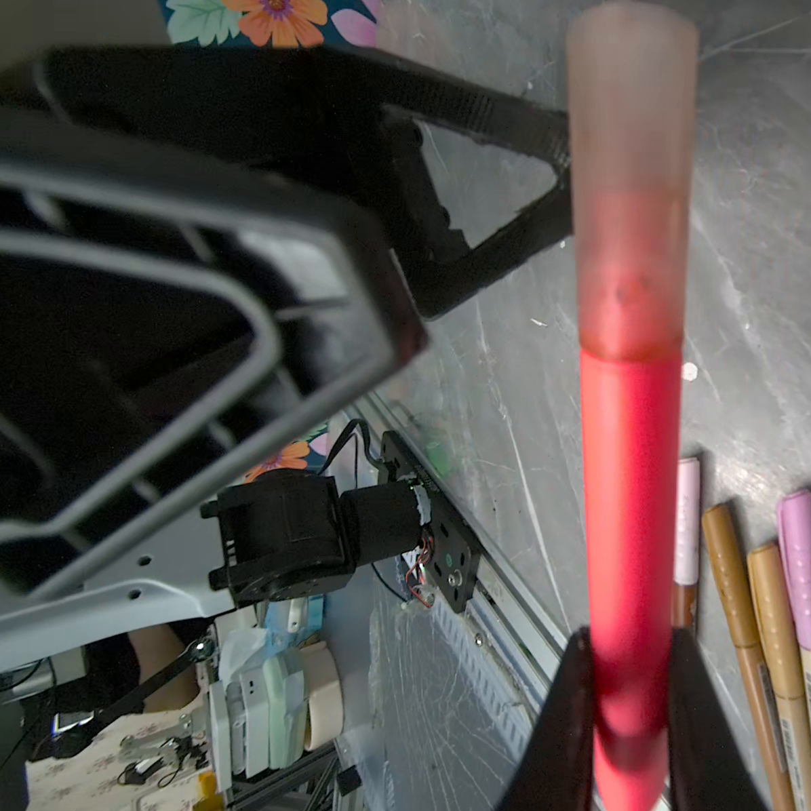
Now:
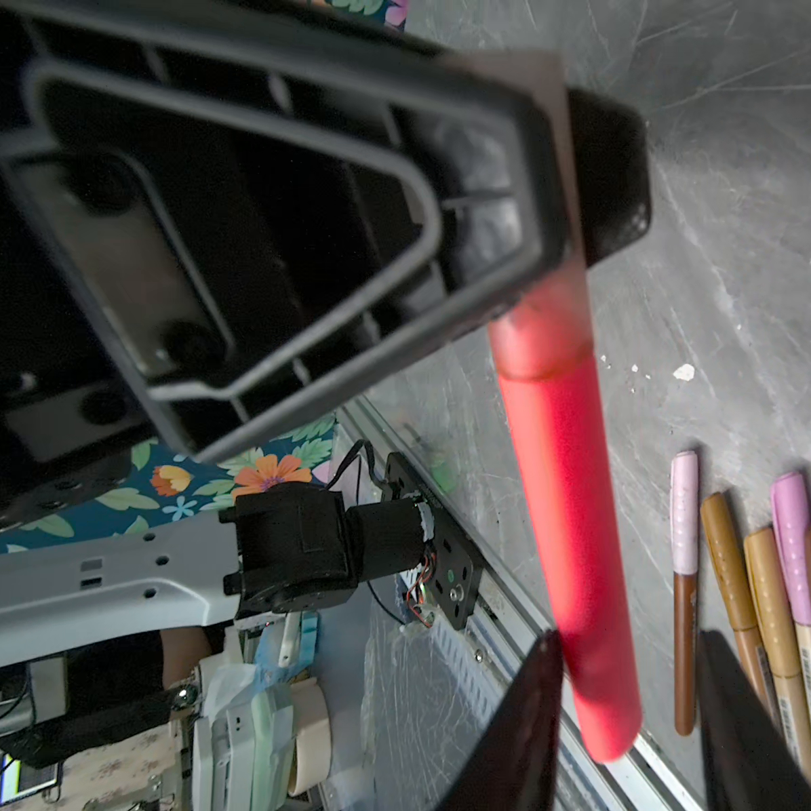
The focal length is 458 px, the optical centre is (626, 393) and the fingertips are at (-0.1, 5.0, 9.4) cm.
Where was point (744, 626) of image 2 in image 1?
[747, 643]
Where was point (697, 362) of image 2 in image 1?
[700, 361]
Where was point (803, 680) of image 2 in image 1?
[807, 704]
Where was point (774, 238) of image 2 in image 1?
[788, 229]
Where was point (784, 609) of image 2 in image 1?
[789, 631]
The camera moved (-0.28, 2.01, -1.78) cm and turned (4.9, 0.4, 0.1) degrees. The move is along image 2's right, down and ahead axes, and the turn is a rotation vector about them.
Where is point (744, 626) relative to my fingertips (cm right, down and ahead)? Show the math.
Match in image 1: (747, 643)
Lens distortion: small
Without the rotation = (747, 643) rotated by (-4.9, -0.4, -0.1) degrees = (750, 696)
Parallax in y = 696 - 626 = 70 px
Pixels from centre = 696 - 393 = 303 px
Depth = (focal length * move down - pixels from centre * move ahead) / parallax = (458 * 2.01 - 303 * (-1.78)) / 70 = (920.58 - (-539.34)) / 70 = 1459.92 / 70 = 20.9 cm
Right of the camera ≈ 5.4 cm
Down from the camera ≈ 10.0 cm
Offset = (right, down, depth) - fingertips = (5.4, 10.0, 20.9) - (-0.1, 5.0, 9.4) = (5.5, 5.0, 11.5) cm
Between the fingers? no
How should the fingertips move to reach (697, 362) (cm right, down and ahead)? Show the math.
Match in image 1: (700, 361)
Lens distortion: small
Without the rotation = (700, 361) rotated by (-4.9, -0.4, -0.1) degrees = (697, 400)
Parallax in y = 400 - 362 = 38 px
Pixels from centre = 400 - 393 = 7 px
Depth = (focal length * move down - pixels from centre * move ahead) / parallax = (458 * 2.01 - 7 * (-1.78)) / 38 = (920.58 - (-12.46)) / 38 = 933.04 / 38 = 24.6 cm
Right of the camera ≈ 3.8 cm
Down from the camera ≈ -1.5 cm
Offset = (right, down, depth) - fingertips = (3.8, -1.5, 24.6) - (-0.1, 5.0, 9.4) = (3.9, -6.5, 15.2) cm
Between the fingers? no
